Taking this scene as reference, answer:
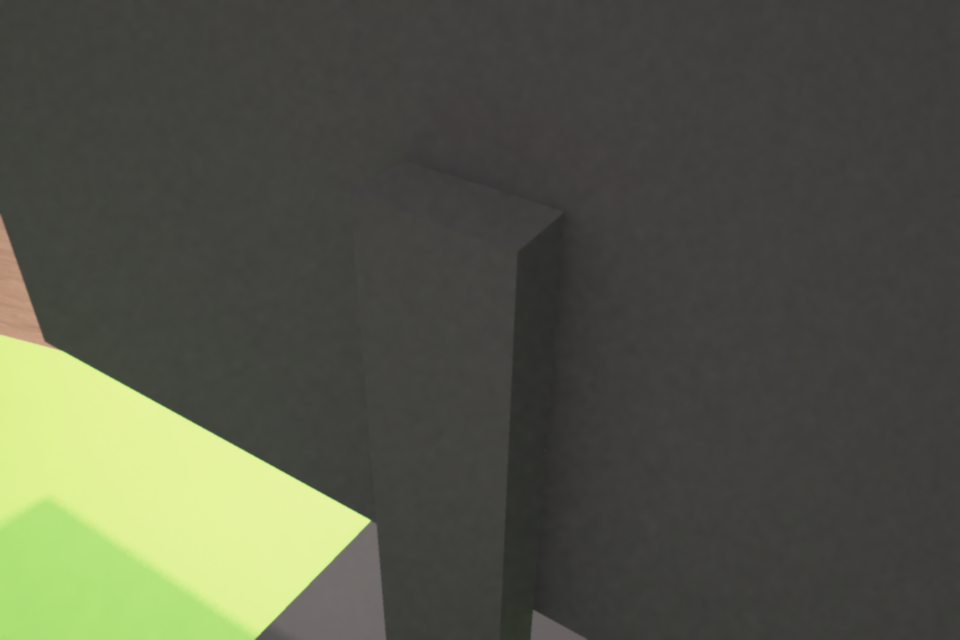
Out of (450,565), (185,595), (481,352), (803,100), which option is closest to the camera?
(803,100)

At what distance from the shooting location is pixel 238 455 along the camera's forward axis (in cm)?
55.6

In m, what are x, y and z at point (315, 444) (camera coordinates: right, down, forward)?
(-0.070, 0.053, 0.379)

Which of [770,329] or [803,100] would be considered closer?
[803,100]

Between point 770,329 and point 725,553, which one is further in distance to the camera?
point 725,553

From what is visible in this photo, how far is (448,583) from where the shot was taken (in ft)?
1.063

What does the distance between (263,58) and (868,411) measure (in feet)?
0.670

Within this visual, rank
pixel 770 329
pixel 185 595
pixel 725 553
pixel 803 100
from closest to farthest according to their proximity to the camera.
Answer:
pixel 803 100 → pixel 770 329 → pixel 725 553 → pixel 185 595

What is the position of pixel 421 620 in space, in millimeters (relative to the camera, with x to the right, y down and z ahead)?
(-23, 118, 349)

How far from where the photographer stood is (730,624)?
291 mm

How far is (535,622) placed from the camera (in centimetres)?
45.0

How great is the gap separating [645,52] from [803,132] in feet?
0.133

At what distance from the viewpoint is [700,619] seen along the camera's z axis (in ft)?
0.976

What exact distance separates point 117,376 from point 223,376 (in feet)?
0.306

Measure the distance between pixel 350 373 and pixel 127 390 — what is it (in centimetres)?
32.8

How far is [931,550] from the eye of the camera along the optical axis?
233 mm

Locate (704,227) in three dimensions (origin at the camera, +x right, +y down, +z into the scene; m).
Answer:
(0.056, -0.023, 0.223)

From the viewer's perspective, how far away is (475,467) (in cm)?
28.0

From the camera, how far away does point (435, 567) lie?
323 mm

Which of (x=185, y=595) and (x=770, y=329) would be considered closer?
(x=770, y=329)

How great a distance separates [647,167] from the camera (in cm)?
22.3

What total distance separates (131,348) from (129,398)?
0.185 meters

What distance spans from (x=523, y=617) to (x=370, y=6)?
0.741 ft
